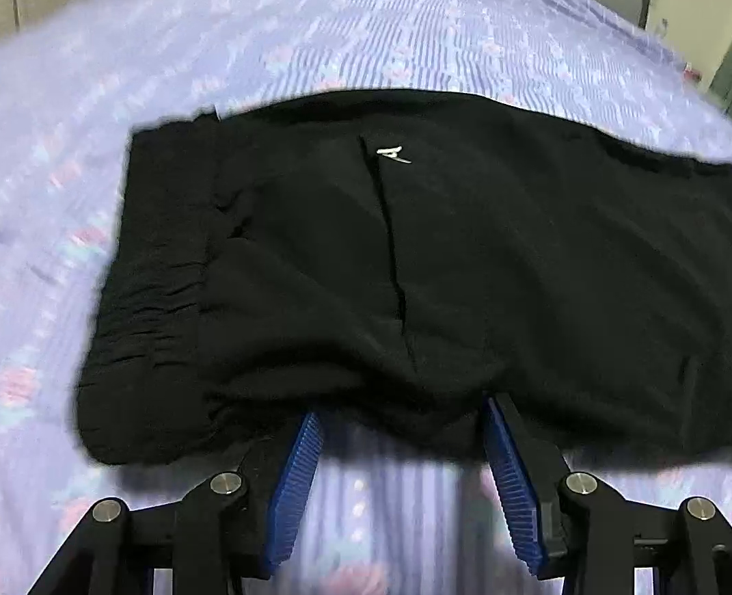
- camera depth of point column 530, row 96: 13.4 inches
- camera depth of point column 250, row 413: 4.7 inches
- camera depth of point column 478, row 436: 5.2 inches
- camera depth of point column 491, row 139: 8.8 inches
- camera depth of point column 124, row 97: 10.7 inches
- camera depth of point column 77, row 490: 4.5 inches
